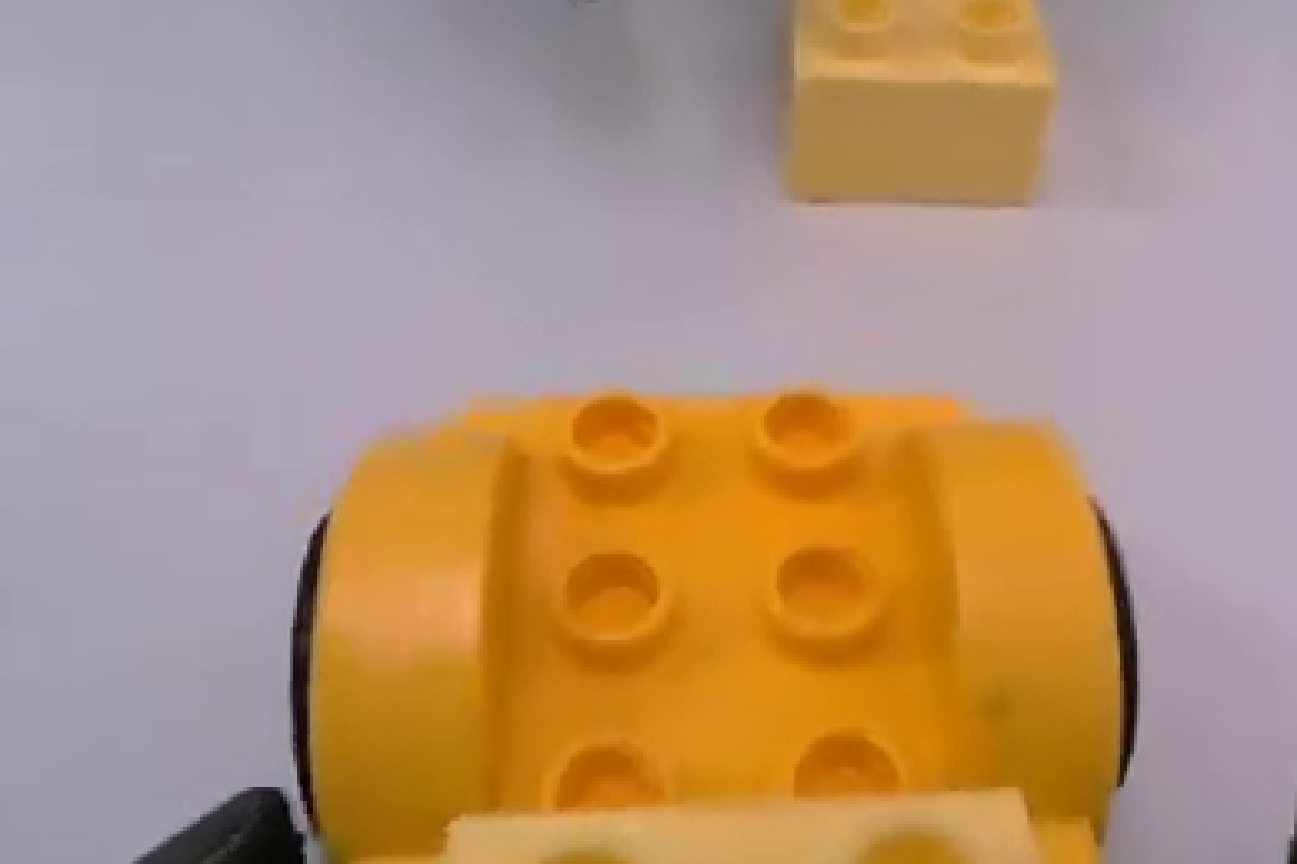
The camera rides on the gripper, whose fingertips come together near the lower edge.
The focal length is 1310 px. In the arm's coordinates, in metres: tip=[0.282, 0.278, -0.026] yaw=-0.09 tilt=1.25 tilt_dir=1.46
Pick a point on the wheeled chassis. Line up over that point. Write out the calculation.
Wheeled chassis: pixel (718, 565)
Going straight down, the gripper lands at: (800, 855)
Gap right in the picture ≈ -0.007 m
Gap up in the picture ≈ 0.018 m
Picture right, in the arm's axes = (cos(yaw), sin(yaw)) = (cos(-0.09), sin(-0.09)) = (0.996, -0.090)
Picture up, in the arm's axes = (-sin(yaw), cos(yaw)) = (0.090, 0.996)
Move = gap right × picture right + gap up × picture up = -0.007 × (0.996, -0.090) + 0.018 × (0.090, 0.996) = (-0.005, 0.019) m
New position = tip + move = (0.282, 0.278) + (-0.005, 0.019) = (0.277, 0.297) m
Distance to move = √((-0.005)² + 0.019²) = 0.01965 m
Already lined up (within 0.02 m)? 0.01965 < 0.02, so yes
